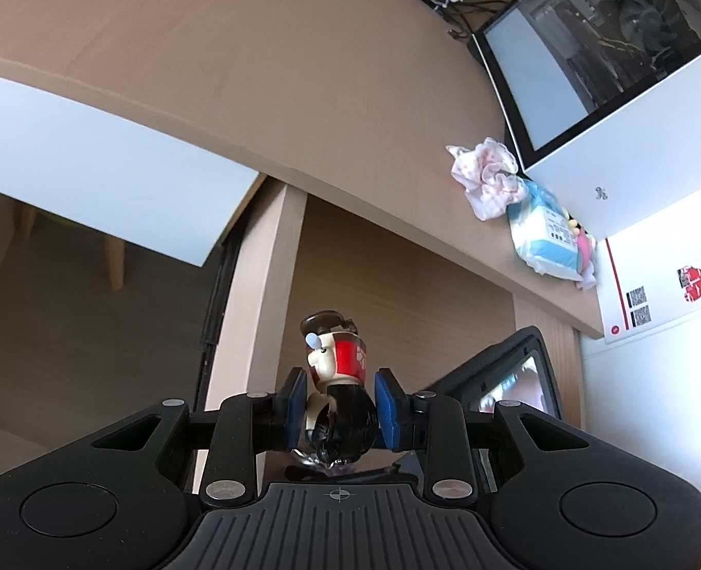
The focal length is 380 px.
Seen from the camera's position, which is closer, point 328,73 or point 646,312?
point 328,73

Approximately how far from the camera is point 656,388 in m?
0.383

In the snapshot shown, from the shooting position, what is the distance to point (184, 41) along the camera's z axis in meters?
0.202

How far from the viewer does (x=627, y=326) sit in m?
0.441

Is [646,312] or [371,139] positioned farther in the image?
[646,312]

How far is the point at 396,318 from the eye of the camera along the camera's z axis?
0.384m

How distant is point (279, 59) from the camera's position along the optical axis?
0.811ft

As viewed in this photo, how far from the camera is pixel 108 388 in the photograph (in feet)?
2.481

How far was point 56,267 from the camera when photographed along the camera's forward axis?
29.93 inches

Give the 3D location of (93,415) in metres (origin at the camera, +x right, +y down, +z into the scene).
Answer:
(-0.594, 0.305, 0.712)

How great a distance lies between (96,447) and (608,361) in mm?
578

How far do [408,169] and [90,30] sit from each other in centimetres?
25.4

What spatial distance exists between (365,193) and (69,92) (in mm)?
200

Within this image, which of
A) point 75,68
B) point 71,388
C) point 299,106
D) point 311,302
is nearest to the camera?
point 75,68

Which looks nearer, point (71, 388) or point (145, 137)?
point (145, 137)

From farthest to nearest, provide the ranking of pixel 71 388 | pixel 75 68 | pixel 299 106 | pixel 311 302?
pixel 71 388, pixel 311 302, pixel 299 106, pixel 75 68

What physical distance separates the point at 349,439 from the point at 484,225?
261 mm

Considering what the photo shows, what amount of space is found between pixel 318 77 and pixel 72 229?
0.889m

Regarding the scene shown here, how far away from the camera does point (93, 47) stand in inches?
6.28

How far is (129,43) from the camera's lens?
176 mm

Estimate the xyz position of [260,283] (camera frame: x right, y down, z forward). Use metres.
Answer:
(-0.057, -0.001, 0.241)

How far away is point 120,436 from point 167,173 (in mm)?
210

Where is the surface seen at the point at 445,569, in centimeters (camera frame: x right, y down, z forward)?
(1.4, 3.9, 4.2)
